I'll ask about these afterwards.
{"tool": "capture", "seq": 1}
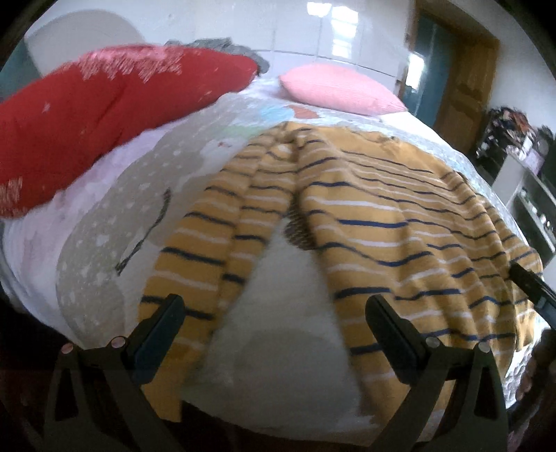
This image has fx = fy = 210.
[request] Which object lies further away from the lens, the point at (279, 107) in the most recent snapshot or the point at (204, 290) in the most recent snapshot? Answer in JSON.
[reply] {"result": "point at (279, 107) in the most recent snapshot"}
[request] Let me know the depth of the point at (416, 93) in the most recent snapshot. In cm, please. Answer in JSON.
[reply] {"result_cm": 200.3}
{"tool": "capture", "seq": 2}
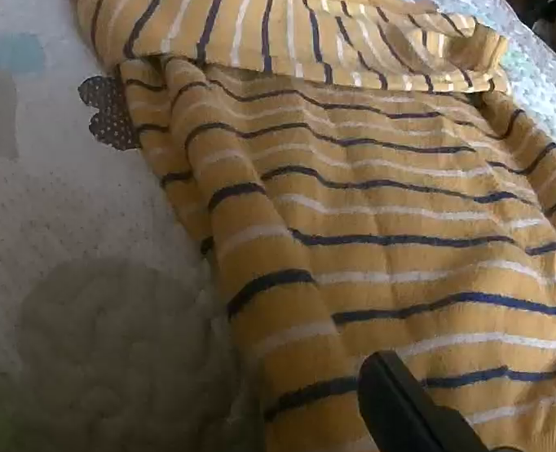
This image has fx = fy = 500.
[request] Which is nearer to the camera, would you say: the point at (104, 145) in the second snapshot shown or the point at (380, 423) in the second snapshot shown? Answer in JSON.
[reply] {"result": "point at (380, 423) in the second snapshot shown"}
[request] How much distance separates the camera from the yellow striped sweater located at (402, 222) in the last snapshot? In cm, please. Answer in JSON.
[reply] {"result_cm": 24.4}
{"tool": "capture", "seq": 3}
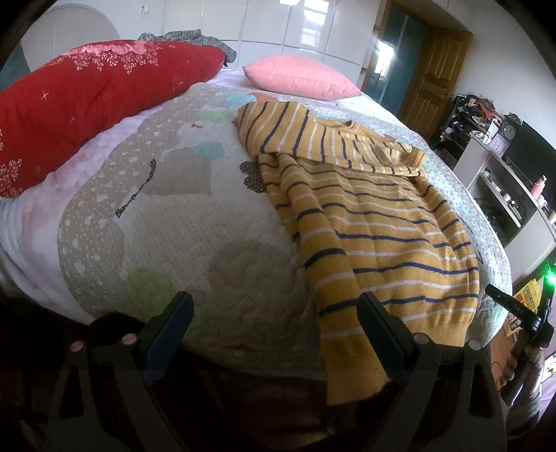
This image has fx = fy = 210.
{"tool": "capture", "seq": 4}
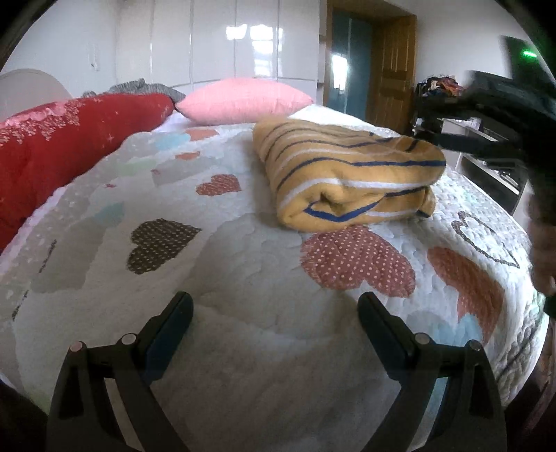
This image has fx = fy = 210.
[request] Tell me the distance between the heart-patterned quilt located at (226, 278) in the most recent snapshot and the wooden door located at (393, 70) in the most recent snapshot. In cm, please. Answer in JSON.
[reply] {"result_cm": 301.9}
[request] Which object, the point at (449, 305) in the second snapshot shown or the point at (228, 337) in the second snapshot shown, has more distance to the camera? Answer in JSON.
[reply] {"result": "point at (449, 305) in the second snapshot shown"}
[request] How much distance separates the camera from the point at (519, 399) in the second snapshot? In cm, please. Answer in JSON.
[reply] {"result_cm": 22.3}
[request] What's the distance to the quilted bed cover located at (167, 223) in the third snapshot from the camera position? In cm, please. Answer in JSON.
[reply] {"result_cm": 18.4}
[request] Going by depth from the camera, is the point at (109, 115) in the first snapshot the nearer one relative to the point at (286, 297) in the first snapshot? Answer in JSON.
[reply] {"result": false}
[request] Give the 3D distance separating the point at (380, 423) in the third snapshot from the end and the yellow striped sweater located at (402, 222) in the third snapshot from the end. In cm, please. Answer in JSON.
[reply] {"result_cm": 15.6}
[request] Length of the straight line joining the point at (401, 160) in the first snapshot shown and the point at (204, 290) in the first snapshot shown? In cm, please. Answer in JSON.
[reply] {"result_cm": 37.7}
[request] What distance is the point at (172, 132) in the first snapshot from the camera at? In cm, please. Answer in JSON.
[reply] {"result_cm": 32.5}
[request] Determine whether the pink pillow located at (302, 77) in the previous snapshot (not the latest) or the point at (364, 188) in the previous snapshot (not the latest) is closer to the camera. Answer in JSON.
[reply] {"result": "point at (364, 188) in the previous snapshot (not the latest)"}
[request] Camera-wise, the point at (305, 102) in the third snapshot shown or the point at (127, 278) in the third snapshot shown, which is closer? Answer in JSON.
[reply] {"result": "point at (127, 278) in the third snapshot shown"}
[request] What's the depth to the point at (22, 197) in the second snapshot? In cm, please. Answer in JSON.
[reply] {"result_cm": 19.6}
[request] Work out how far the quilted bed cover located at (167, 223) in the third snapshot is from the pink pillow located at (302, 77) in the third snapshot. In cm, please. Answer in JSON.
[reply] {"result_cm": 62.6}
